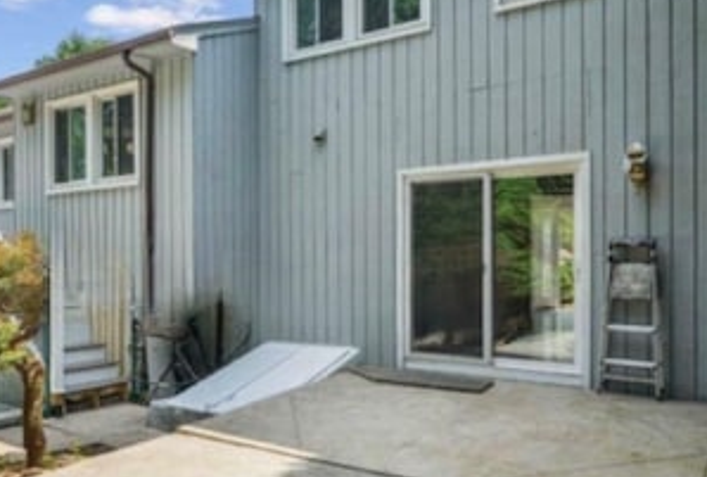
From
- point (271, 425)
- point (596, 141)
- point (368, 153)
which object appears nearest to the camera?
point (271, 425)

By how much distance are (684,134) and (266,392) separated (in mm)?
4348

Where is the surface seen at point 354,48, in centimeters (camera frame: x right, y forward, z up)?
(-5, 833, 215)

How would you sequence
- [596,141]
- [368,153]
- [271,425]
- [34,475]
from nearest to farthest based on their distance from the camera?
[34,475] → [271,425] → [596,141] → [368,153]

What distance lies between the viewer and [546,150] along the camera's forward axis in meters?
7.14

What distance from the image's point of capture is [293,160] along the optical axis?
876 centimetres

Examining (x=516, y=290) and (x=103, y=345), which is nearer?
(x=516, y=290)

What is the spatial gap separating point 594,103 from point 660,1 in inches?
37.2

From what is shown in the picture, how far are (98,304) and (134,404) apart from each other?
5.33 feet

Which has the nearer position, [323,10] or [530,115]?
[530,115]

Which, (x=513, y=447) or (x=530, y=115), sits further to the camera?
(x=530, y=115)

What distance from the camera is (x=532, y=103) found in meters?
7.24

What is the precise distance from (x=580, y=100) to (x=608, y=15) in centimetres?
76

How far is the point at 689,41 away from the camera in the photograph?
21.6 feet

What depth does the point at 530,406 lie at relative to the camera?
6233 millimetres

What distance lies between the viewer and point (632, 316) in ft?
22.2

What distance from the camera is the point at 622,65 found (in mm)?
6842

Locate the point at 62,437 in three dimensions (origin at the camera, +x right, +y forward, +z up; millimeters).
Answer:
(-2922, 6679, -2005)

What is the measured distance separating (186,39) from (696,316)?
5.94 metres

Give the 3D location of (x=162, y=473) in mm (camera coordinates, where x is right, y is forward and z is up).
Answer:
(-1292, 4571, -1583)

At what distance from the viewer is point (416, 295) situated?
7844 mm

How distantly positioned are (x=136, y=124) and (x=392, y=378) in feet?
15.6

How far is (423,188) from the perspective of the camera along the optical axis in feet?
26.0
